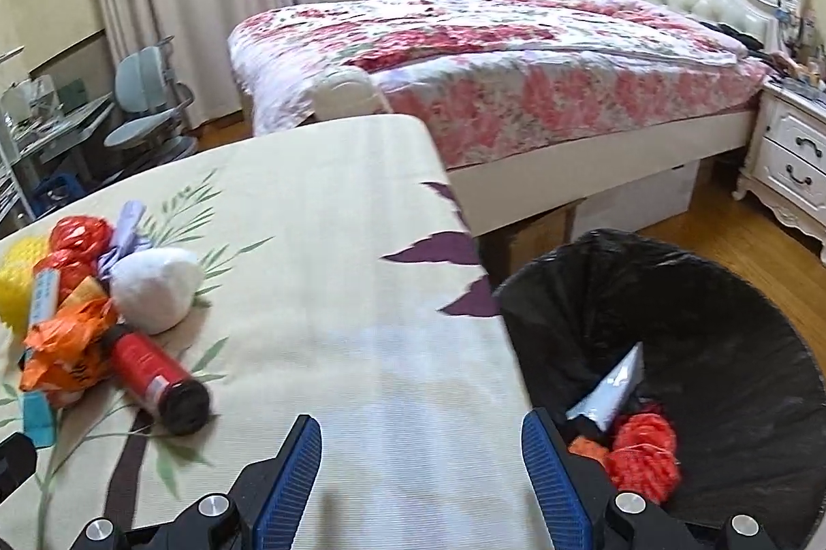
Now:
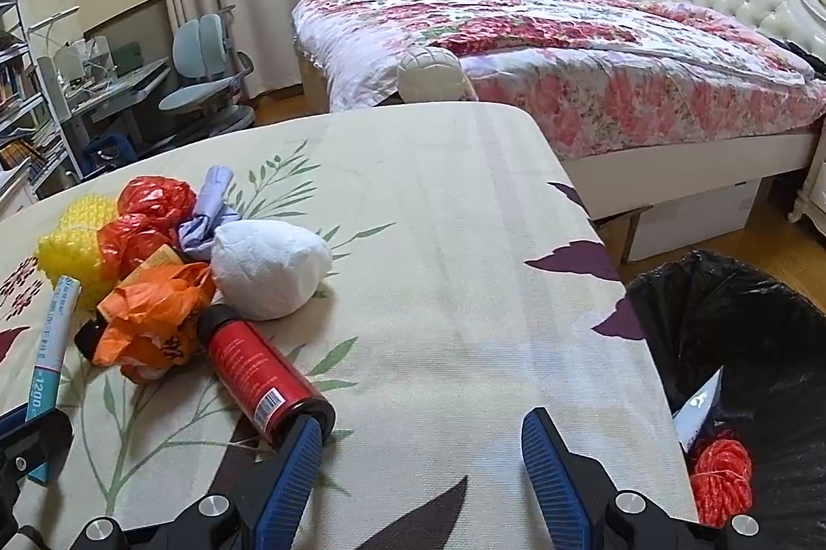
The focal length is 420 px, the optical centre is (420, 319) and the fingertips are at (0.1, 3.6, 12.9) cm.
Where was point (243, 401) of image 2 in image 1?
[141, 398]
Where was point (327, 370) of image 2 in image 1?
[204, 366]
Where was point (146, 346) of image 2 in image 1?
[60, 372]
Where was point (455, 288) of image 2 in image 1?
[317, 286]
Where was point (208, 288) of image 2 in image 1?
[111, 314]
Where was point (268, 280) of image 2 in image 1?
[151, 299]
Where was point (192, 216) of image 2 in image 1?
[109, 247]
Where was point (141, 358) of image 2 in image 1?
[58, 382]
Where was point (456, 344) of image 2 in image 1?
[309, 335]
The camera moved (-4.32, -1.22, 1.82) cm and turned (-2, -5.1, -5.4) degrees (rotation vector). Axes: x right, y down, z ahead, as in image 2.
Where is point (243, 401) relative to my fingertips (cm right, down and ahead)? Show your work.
Match in image 1: (141, 398)
Lens distortion: too large to triangulate
Depth ≈ 12.3 cm
Right of the camera ≈ -5.6 cm
Down from the camera ≈ 2.6 cm
Offset = (right, down, depth) − fingertips = (-5.6, 2.6, 12.3) − (0.1, 3.6, 12.9) = (-5.7, -1.0, -0.6) cm
Is that point where the fingertips would close? no
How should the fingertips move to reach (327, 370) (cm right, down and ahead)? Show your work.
Match in image 1: (204, 366)
Lens distortion: too large to triangulate
Depth ≈ 14.8 cm
Right of the camera = (x − centre x) × depth / focal length = (327 − 420) × 14.8 / 420 = -3.3 cm
Down from the camera = (y − centre y) × depth / focal length = (370 − 319) × 14.8 / 420 = 1.8 cm
Offset = (right, down, depth) − fingertips = (-3.3, 1.8, 14.8) − (0.1, 3.6, 12.9) = (-3.4, -1.8, 1.9) cm
Is that point where the fingertips would close? no
